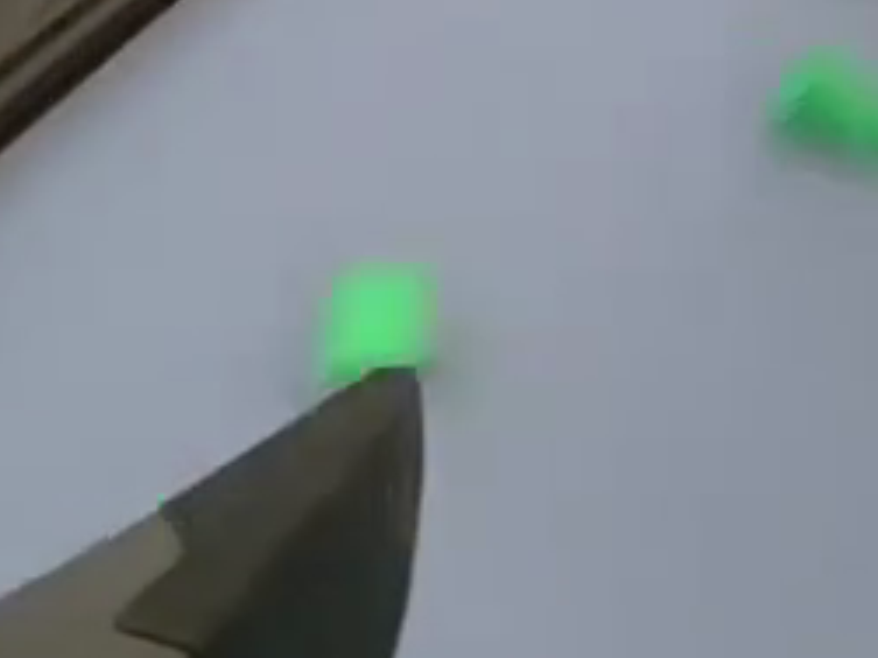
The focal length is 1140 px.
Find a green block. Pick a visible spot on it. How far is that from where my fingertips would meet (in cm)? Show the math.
Where the fingertips would meet: at (670, 436), depth ≈ 11.0 cm
Green block: at (383, 313), depth ≈ 34.3 cm
Ahead = object depth - fingertip depth = 34.3 - 11.0 = 23.3 cm
Right of the fingertips ≈ -6.5 cm
Down from the fingertips ≈ 0.3 cm
Straight-line distance = √(ahead² + right² + down²) = √(23.3² + (-6.5)² + 0.3²) = 24.2 cm
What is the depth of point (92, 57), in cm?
40.6
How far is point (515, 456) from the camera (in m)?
0.344
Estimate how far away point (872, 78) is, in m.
0.493
